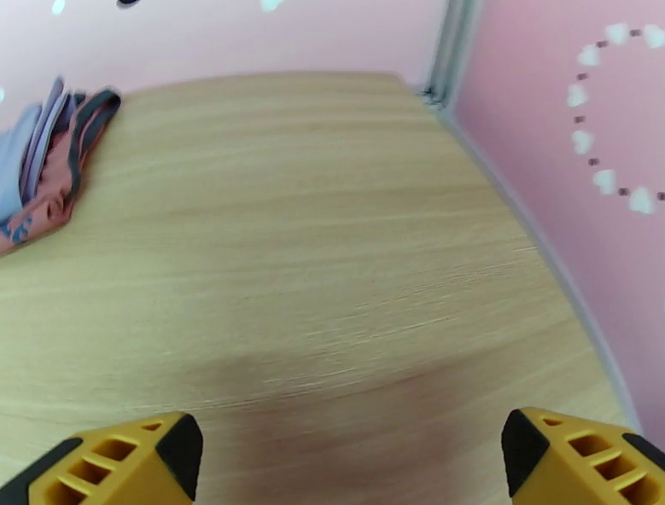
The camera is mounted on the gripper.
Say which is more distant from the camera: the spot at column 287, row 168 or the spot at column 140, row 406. the spot at column 287, row 168
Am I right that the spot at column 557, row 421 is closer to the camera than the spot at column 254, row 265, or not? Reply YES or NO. YES
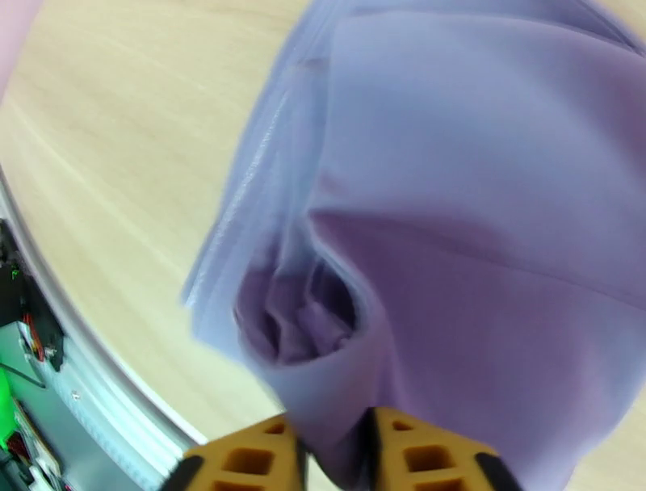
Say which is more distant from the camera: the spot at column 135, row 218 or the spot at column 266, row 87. the spot at column 135, row 218
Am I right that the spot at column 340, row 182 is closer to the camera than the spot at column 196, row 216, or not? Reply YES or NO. YES
